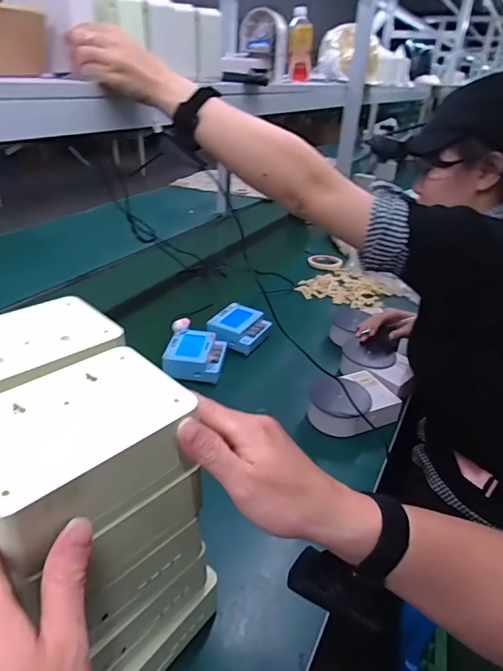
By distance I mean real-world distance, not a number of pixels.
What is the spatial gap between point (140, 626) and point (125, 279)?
2.835 feet

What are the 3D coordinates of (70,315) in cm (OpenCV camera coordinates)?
(-16.6, -1.8, 39.9)

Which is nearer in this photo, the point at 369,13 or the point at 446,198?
the point at 446,198

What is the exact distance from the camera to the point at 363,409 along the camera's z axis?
0.676 meters

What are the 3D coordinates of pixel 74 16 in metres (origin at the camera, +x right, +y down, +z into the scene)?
(-0.226, -0.408, 0.556)

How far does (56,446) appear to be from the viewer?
26.8cm

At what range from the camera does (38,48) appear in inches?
21.67

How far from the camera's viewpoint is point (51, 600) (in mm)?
220

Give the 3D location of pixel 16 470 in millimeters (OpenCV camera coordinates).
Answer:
(-135, 77, 251)

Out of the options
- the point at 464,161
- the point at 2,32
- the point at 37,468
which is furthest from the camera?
the point at 464,161

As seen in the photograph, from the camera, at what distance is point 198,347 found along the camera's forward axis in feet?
2.531

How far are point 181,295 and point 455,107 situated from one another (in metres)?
0.723

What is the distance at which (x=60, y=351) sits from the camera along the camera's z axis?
1.154ft

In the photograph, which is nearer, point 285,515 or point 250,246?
point 285,515

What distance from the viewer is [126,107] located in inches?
23.10

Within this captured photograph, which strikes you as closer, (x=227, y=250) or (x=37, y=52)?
(x=37, y=52)

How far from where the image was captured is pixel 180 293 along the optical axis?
3.707ft

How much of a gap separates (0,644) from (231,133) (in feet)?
1.787

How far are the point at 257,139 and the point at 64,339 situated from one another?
355 millimetres

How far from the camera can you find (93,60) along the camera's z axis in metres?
0.525

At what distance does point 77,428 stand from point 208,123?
43.5 cm

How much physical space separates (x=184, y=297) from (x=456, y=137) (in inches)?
27.86

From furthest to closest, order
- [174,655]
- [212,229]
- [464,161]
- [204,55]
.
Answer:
[212,229]
[204,55]
[464,161]
[174,655]
